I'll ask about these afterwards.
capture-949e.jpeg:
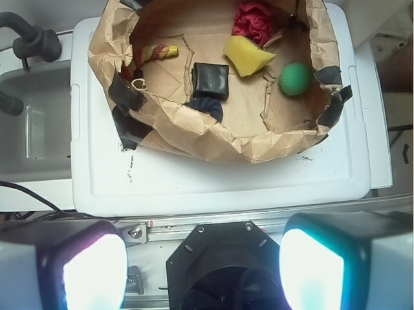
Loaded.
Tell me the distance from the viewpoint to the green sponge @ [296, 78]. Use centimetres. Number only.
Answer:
26.8
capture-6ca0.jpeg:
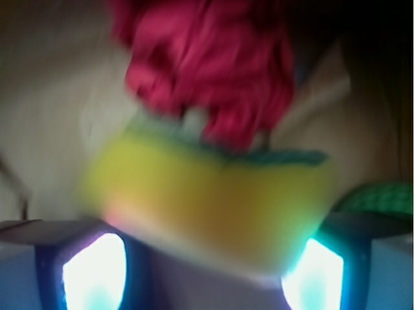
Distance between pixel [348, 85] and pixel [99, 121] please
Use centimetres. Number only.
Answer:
9.5
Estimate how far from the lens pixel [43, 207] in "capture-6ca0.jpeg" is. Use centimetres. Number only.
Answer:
8.0
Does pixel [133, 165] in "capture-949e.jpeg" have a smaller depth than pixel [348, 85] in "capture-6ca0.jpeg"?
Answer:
No.
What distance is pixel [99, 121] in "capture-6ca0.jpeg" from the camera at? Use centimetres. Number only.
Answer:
8.0
